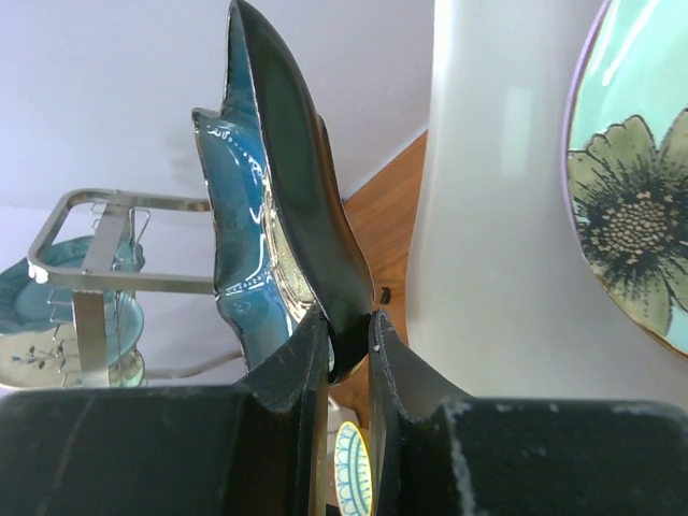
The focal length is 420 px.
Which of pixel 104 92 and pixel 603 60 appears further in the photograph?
pixel 104 92

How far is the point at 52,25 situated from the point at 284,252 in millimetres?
370

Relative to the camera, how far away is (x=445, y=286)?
204 millimetres

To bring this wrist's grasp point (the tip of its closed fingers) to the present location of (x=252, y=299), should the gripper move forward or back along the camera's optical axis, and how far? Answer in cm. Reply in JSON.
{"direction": "forward", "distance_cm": 3.8}

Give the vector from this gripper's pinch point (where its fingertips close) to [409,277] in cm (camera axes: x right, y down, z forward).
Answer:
(2.9, -1.1, 5.9)

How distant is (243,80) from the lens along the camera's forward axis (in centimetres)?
14.6

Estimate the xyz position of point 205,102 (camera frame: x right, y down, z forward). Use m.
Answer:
(-0.164, -0.181, 0.470)

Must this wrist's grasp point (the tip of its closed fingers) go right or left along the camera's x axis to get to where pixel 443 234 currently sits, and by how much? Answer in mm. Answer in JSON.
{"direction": "right", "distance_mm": 46}

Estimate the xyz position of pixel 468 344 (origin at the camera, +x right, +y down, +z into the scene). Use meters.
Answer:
(0.055, 0.038, 0.199)

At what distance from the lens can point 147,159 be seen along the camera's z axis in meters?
0.614

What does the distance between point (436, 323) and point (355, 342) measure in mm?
76

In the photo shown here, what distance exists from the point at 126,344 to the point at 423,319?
0.527 m

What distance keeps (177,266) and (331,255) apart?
2.496 ft

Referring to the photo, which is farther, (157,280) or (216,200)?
(157,280)

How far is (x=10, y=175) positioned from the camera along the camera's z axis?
65.3 centimetres

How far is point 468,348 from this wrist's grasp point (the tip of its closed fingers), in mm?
77

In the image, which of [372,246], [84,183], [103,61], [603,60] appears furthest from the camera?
[84,183]

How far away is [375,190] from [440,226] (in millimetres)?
433

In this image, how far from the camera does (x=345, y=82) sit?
41.9cm

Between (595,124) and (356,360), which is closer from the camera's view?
(356,360)

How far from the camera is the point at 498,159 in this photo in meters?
0.212

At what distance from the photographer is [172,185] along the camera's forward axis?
0.693m

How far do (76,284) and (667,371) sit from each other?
505 millimetres

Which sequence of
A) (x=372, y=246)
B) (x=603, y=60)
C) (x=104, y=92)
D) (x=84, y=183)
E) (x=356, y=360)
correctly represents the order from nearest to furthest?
(x=356, y=360)
(x=603, y=60)
(x=104, y=92)
(x=372, y=246)
(x=84, y=183)

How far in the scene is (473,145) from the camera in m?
0.208

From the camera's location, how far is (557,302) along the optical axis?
0.694 feet

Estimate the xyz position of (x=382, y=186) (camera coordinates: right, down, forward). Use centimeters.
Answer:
(4.3, -11.3, 60.9)
